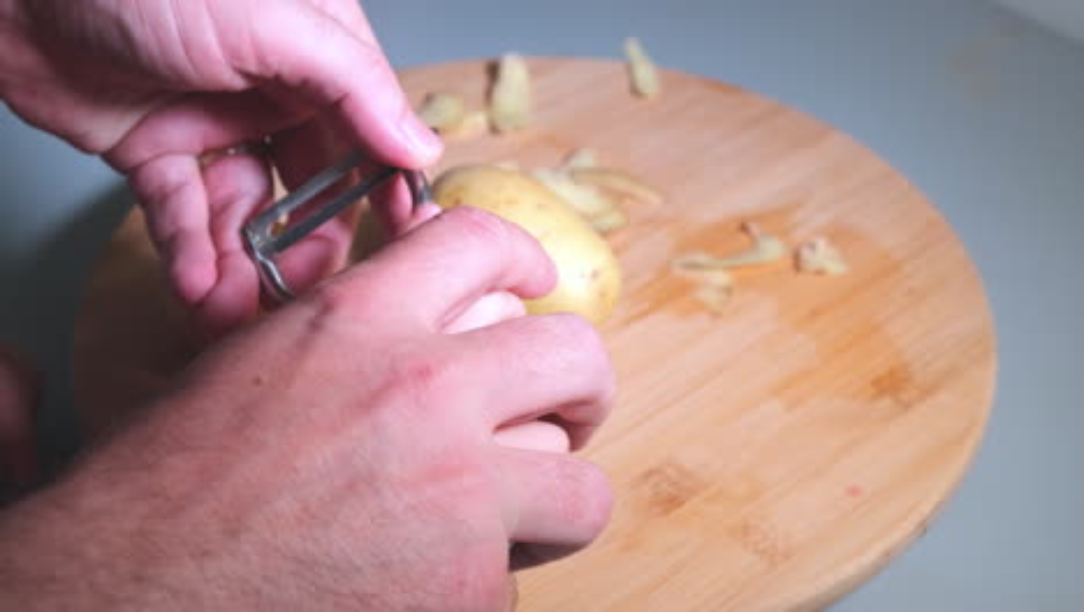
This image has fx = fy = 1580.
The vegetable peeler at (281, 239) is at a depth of 48.8 cm.
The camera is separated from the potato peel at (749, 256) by 61.1 cm.
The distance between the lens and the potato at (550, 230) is 57.1 cm.
